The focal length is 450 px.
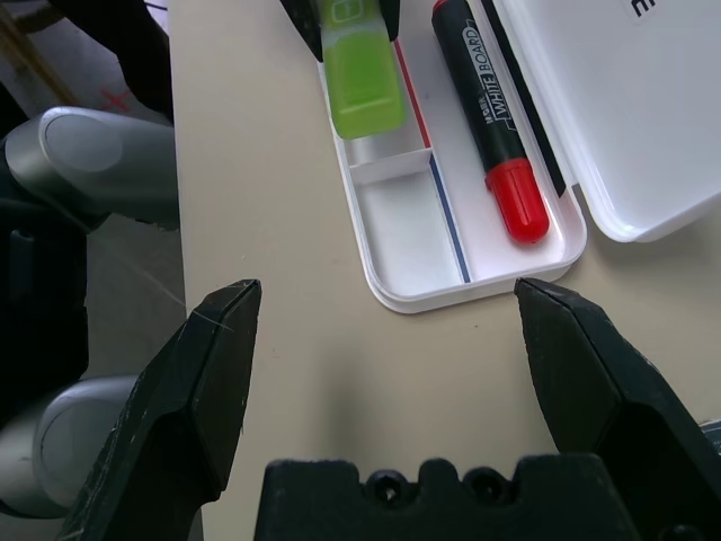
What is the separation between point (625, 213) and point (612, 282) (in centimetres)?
3.1

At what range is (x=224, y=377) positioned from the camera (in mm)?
91

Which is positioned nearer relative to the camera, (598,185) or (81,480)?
(598,185)

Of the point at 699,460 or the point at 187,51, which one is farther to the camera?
the point at 187,51

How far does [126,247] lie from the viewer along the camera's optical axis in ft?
3.564

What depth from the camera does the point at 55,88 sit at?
3.806 ft

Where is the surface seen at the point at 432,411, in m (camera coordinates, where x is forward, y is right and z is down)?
(0.165, 0.029, 0.053)

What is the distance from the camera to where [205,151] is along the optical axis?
0.212 m

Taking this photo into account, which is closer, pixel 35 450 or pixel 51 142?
pixel 35 450

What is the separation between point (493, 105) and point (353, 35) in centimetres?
6.6

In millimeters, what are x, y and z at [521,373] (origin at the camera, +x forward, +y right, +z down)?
(166, 63, 39)

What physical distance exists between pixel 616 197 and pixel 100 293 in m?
1.140

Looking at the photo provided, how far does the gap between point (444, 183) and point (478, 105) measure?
4.0 centimetres

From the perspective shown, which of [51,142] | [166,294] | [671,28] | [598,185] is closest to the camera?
[671,28]

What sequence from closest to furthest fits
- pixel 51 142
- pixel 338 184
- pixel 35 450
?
1. pixel 338 184
2. pixel 35 450
3. pixel 51 142

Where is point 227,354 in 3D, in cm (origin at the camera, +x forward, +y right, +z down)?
(9.3, -2.7, 1.8)

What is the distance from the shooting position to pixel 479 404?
16.4cm

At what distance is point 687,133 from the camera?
134 millimetres

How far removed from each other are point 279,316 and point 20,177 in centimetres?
30.3

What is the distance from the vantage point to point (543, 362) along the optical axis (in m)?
0.105

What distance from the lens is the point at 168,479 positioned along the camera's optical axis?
0.074 meters

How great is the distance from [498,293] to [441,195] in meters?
0.046

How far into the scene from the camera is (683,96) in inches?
5.32
